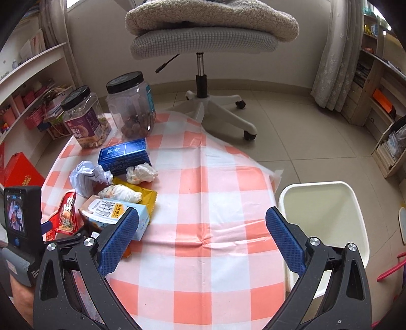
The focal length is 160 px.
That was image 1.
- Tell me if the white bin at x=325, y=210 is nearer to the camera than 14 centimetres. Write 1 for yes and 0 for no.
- 0
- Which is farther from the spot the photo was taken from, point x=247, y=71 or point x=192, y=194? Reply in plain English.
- Point x=247, y=71.
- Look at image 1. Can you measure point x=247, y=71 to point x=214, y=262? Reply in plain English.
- The distance is about 124.0 centimetres.
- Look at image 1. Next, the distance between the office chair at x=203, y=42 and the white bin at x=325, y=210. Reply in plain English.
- Approximately 53.4 centimetres.
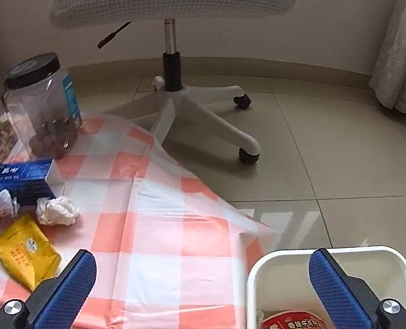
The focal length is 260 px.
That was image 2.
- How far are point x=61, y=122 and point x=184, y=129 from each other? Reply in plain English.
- I'd say 52.9 centimetres.
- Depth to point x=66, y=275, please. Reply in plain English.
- Roughly 8.3 centimetres.
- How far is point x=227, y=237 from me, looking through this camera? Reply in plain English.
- It's roughly 29.7 centimetres from the lens.
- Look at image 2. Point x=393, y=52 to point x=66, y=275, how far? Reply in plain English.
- About 130.9 centimetres apart.
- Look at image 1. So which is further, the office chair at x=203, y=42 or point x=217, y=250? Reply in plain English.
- The office chair at x=203, y=42 is the more distant one.
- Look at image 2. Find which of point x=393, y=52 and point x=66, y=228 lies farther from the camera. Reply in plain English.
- I'd go with point x=393, y=52.
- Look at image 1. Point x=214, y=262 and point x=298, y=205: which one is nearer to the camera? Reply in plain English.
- Point x=214, y=262 is closer.
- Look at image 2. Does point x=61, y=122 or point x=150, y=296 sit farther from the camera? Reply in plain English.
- Point x=61, y=122, by depth.
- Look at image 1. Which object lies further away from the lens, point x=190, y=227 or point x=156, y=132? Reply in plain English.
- I'd go with point x=156, y=132.
